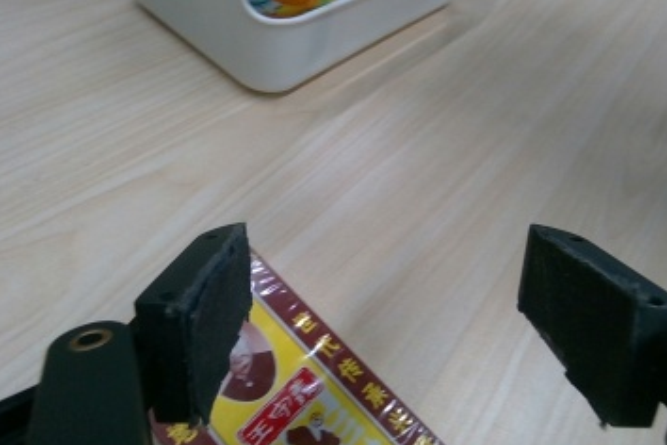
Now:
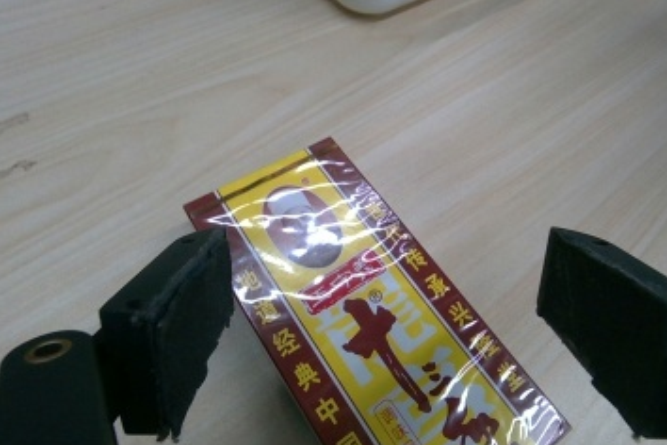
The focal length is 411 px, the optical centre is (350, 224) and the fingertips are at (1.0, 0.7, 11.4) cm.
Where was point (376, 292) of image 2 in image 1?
[317, 415]
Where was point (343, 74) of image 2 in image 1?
[253, 159]
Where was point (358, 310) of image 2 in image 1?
[302, 439]
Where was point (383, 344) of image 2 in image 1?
out of view
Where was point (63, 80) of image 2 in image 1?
out of view
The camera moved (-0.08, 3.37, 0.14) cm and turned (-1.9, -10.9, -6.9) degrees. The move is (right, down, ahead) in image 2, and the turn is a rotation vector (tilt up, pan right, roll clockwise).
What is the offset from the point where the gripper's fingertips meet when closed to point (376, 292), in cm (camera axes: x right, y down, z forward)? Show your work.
Same point in image 1: (317, 415)
Lens distortion: small
With the camera's turn undone = (317, 415) rotated by (1.9, 10.9, 6.9) degrees = (374, 398)
Parallax in y = 398 - 292 = 106 px
Pixels from centre = 398 - 224 = 174 px
Depth = (focal length * move down - pixels from centre * move ahead) / parallax = (411 * 3.37 - 174 * 0.14) / 106 = (1385.07 - 24.36) / 106 = 1360.71 / 106 = 12.8 cm
Right of the camera = (x - centre x) * depth / focal length = (376 - 350) * 12.8 / 411 = 0.8 cm
Down from the camera = (y - centre y) * depth / focal length = (292 - 224) * 12.8 / 411 = 2.1 cm
Offset = (right, down, depth) - fingertips = (0.8, 2.1, 12.8) - (1.0, 0.7, 11.4) = (-0.2, 1.4, 1.4) cm
If I closed now, would that point be between the fingertips? maybe
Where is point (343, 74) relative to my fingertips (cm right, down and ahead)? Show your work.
Same point in image 1: (253, 159)
Lens distortion: small
With the camera's turn undone = (253, 159) rotated by (1.9, 10.9, 6.9) degrees = (341, 140)
Parallax in y = 140 - 74 = 66 px
Pixels from centre = 140 - 224 = -84 px
Depth = (focal length * move down - pixels from centre * move ahead) / parallax = (411 * 3.37 - (-84) * 0.14) / 66 = (1385.07 - (-11.76)) / 66 = 1396.83 / 66 = 21.2 cm
Right of the camera = (x - centre x) * depth / focal length = (343 - 350) * 21.2 / 411 = -0.4 cm
Down from the camera = (y - centre y) * depth / focal length = (74 - 224) * 21.2 / 411 = -7.7 cm
Offset = (right, down, depth) - fingertips = (-0.4, -7.7, 21.2) - (1.0, 0.7, 11.4) = (-1.4, -8.4, 9.8) cm
If I closed now, would that point be between the fingertips? no
